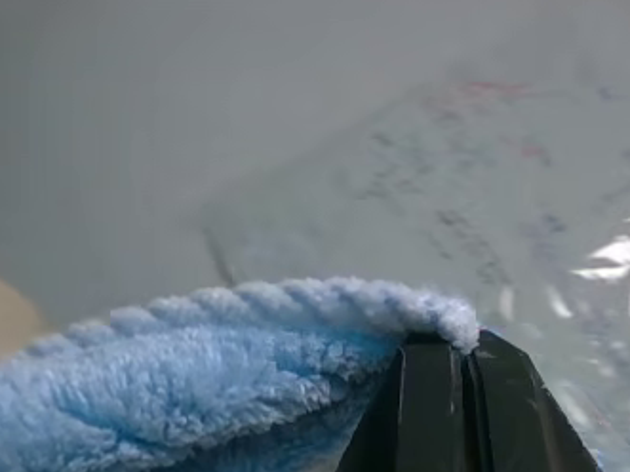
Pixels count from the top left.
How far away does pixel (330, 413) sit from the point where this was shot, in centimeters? Roughly 12.3 cm.
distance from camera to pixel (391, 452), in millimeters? That's 88 mm.
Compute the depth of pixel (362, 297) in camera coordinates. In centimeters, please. Pixel (362, 297) sits about 11.9 cm away.
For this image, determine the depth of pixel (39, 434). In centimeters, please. Looks like 10.9 cm.
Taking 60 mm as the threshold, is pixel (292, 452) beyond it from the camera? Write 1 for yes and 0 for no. 1
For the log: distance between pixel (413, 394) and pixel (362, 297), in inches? Best guess: 0.9 in.
